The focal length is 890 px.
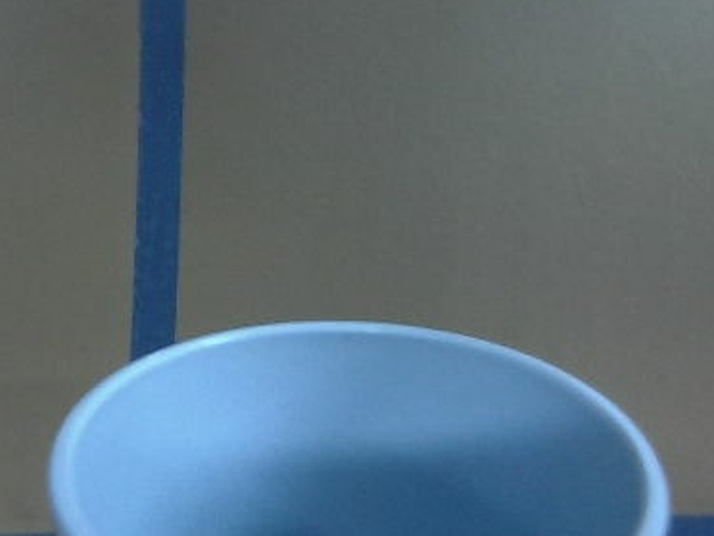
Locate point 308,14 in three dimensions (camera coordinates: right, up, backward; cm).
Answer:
(-1.1, 6.0, -20.9)

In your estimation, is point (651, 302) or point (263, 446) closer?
point (263, 446)

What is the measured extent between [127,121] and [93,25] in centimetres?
2.3

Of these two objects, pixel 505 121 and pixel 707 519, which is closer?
pixel 505 121

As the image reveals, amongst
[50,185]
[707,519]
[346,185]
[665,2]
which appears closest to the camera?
[50,185]

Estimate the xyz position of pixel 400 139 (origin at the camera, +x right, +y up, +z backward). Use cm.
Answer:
(1.0, 3.1, -21.9)

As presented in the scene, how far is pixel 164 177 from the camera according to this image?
0.202 meters

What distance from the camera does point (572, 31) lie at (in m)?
0.230

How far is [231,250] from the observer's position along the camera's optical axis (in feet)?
0.685

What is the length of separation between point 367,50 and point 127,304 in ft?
0.273

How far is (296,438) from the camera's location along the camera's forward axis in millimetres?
153

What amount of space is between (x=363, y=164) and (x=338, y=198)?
1.0 cm

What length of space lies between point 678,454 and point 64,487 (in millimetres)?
179

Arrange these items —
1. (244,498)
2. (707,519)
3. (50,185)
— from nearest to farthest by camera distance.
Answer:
1. (244,498)
2. (50,185)
3. (707,519)

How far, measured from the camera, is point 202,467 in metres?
0.147

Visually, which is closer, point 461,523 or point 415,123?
point 461,523

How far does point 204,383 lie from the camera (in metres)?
0.154

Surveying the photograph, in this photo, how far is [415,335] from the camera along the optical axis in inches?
6.59

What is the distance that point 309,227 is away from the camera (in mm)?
214

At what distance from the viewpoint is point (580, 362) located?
9.48 inches

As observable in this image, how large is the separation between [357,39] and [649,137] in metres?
0.083

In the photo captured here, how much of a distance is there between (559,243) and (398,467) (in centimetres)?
10.1

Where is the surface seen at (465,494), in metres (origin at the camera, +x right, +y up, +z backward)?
(0.018, -0.038, -0.154)
